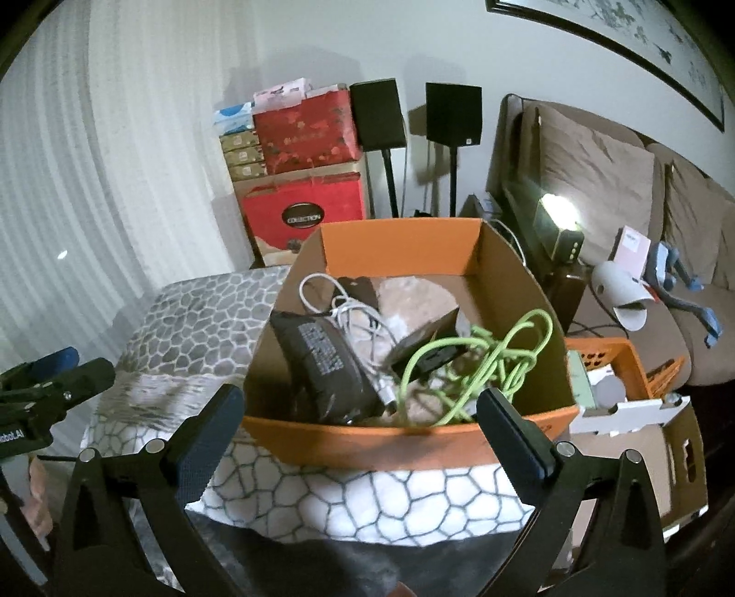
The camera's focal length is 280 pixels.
Measured from the camera, the point at column 300, row 184 sits behind the black power adapter located at column 321, row 363 by 47.9 centimeters.
Given the small dark box located at column 440, row 357 and the orange cardboard box located at column 404, row 245, the farther one from the lens is the orange cardboard box.
Seen from the camera, the point at column 356, row 125 lies at a depth of 69.8 centimeters.
